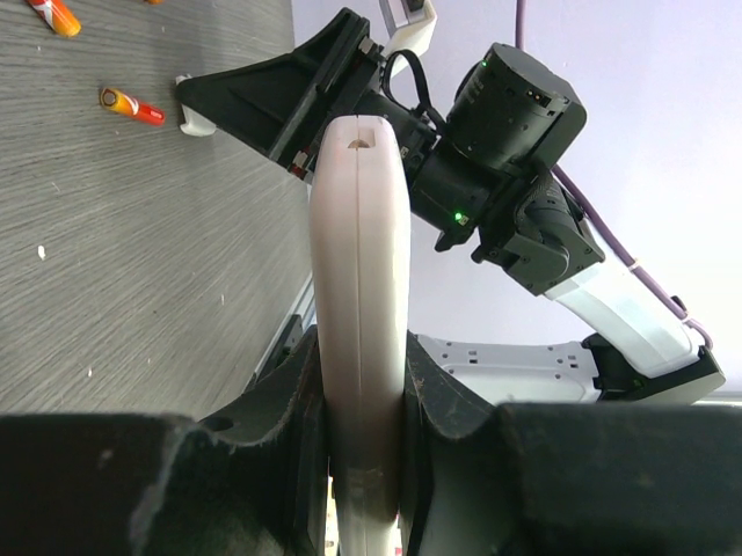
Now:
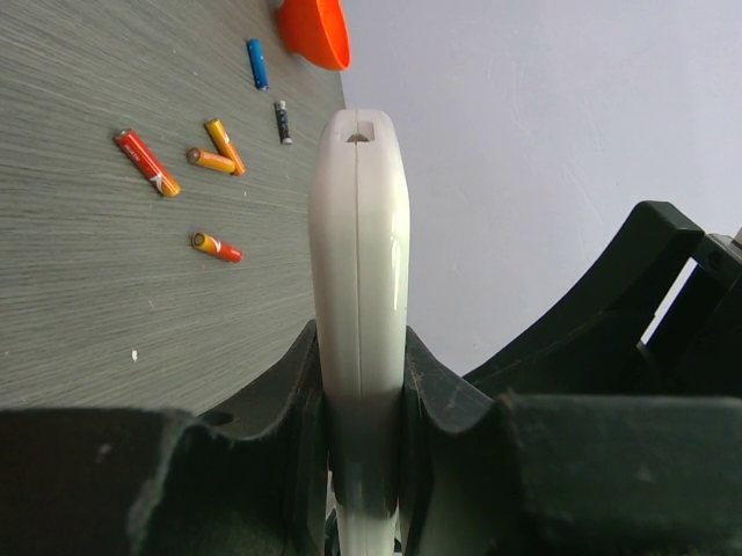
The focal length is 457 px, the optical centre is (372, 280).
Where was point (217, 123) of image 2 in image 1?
out of view
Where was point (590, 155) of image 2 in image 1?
[549, 28]
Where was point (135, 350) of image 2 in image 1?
[41, 246]
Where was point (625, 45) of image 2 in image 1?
out of view
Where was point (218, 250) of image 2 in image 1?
[135, 112]
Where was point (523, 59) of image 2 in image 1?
out of view
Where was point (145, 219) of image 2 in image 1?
[34, 68]
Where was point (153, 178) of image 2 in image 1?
[40, 7]
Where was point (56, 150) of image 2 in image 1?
out of view
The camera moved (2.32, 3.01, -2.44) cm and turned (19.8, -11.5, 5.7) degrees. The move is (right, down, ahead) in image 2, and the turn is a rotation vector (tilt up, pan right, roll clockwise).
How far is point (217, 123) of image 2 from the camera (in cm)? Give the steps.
In image 1: out of view, so can't triangulate
Depth ≈ 31.8 cm
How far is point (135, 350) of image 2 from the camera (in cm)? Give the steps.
In image 1: (41, 246)
Lens distortion: small
With the camera's turn undone = (41, 246) rotated by (-19.8, 11.5, -5.7) degrees = (160, 429)
Shift in y = 429 − 350 = 79 px
Pixels from centre = 429 − 280 = 149 px
Depth = (focal length × move down − pixels from centre × move ahead) ÷ shift = (457 × 3.01 − 149 × (-2.44)) ÷ 79 = (1375.57 − (-363.56)) ÷ 79 = 1739.13 ÷ 79 = 22.0 cm
